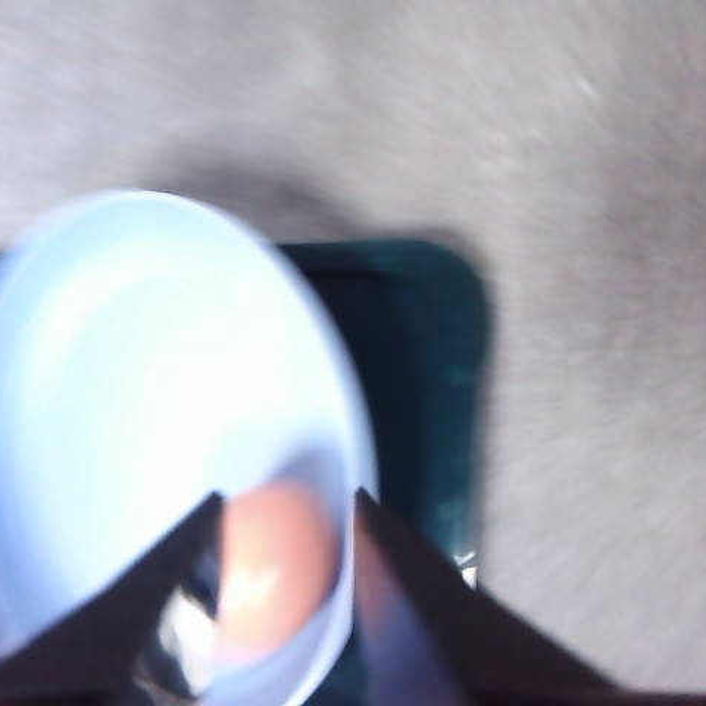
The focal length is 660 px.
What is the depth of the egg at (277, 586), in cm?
19.1
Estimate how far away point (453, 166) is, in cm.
20.1
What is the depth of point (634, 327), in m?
0.174
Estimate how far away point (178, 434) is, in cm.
25.6
